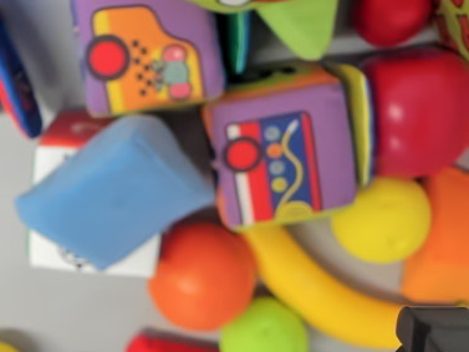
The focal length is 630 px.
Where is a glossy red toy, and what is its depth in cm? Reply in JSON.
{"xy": [424, 108], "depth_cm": 36.6}
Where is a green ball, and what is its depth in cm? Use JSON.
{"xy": [264, 342], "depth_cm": 42.3}
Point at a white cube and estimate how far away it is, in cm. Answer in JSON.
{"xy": [72, 133], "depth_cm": 38.2}
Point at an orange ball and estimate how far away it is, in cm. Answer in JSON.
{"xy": [204, 276], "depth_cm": 39.7}
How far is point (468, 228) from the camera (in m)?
0.403
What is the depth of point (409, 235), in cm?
39.8
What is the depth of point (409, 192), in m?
0.398
